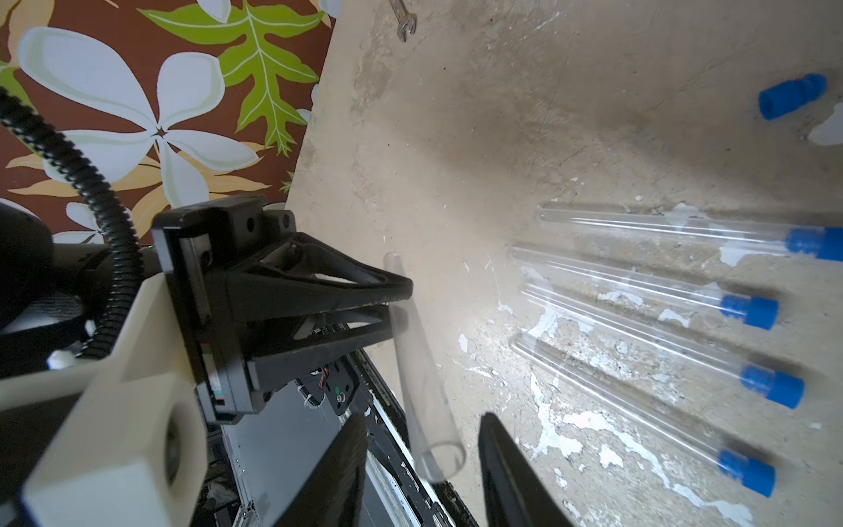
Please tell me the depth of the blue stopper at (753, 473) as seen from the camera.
16.5 centimeters
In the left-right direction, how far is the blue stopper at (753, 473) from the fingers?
Right 18.6 centimeters
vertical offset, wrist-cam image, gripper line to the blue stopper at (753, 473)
Down 8.4 centimeters
